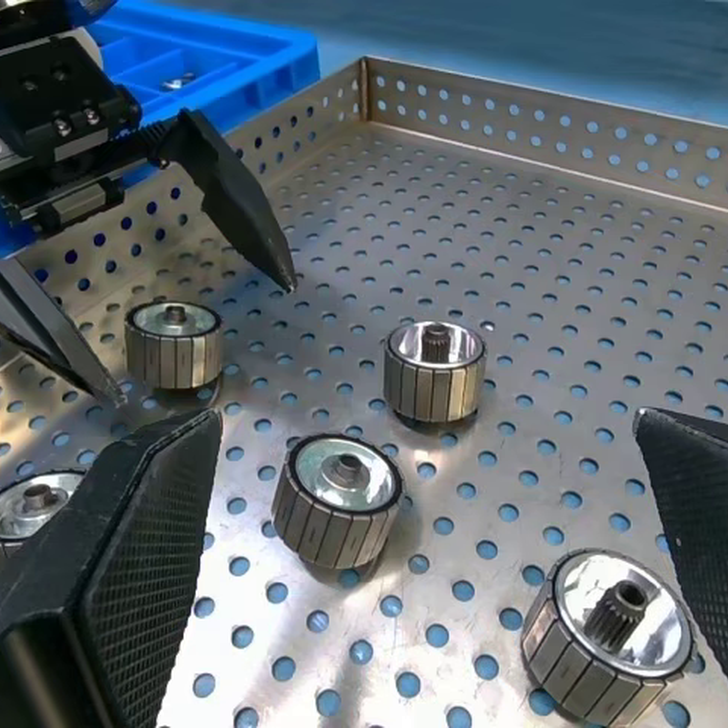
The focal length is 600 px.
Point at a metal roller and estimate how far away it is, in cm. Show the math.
Pixel: (605, 640)
Edge pixels: (547, 691), (660, 579)
Apparent size = √((660 - 547)² + (691 - 579)²) = 159 px
True size ≈ 3.9 cm
Distance = focal length × true size / apparent size = 600 × 3.9 / 159 = 14.7 cm
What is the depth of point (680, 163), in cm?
31.7
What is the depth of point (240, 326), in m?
0.264
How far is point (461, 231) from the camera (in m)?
0.314
